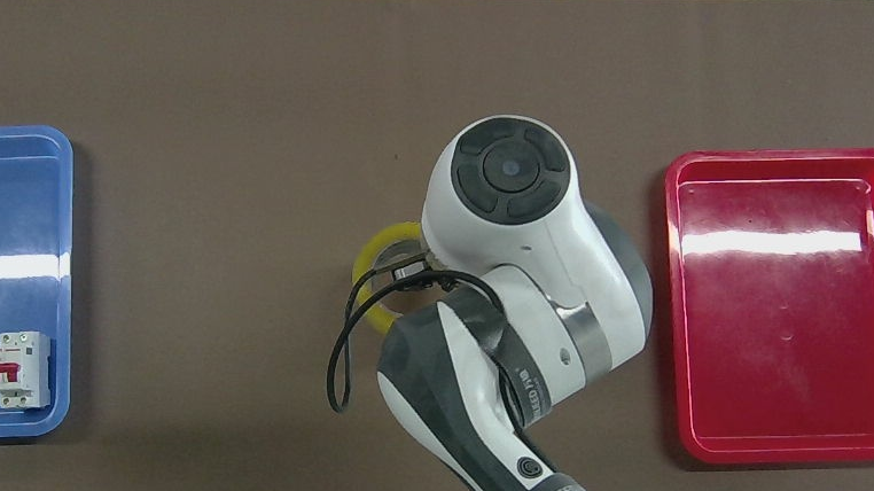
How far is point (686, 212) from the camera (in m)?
0.863
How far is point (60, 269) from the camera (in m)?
0.846
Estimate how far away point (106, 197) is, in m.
0.875
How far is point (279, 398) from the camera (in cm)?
84.9
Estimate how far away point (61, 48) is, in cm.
88.7
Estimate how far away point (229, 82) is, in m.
0.887
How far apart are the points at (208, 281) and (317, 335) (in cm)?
13.5
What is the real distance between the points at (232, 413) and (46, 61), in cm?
45.0
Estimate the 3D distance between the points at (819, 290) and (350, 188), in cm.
52.4
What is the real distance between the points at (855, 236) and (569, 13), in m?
0.402
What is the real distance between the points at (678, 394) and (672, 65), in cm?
37.0
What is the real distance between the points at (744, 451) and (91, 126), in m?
0.792
